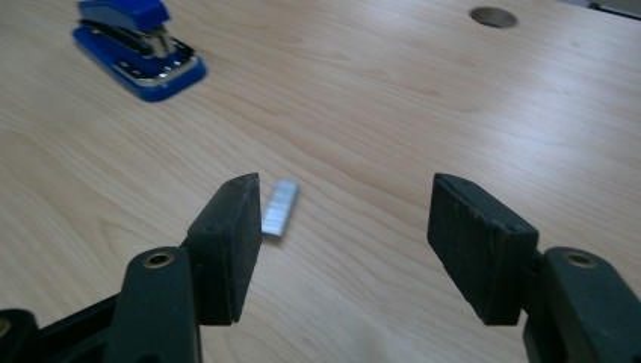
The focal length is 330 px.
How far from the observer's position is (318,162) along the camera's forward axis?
0.700 feet

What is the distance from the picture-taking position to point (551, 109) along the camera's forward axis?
0.821 feet

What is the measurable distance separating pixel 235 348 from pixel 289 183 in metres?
0.089

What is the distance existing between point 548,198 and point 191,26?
33.5 centimetres

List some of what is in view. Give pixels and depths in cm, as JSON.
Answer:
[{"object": "small silver staple strip", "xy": [280, 207], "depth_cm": 18.1}]

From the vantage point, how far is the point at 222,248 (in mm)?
68

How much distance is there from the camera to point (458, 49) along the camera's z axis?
0.995 feet

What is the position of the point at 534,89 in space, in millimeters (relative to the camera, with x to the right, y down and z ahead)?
(175, -74, 266)

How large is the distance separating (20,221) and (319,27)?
0.916ft

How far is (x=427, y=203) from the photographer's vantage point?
19.4 cm

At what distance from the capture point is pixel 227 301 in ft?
0.232

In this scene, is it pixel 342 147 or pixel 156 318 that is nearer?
pixel 156 318

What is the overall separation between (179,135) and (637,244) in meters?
0.283

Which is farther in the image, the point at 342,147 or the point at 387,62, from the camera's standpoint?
the point at 387,62

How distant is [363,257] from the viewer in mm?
172

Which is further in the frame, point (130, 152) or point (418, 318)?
point (130, 152)

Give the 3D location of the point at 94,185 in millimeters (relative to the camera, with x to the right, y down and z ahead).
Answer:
(-138, 3, 199)

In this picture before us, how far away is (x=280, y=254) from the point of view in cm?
17.2
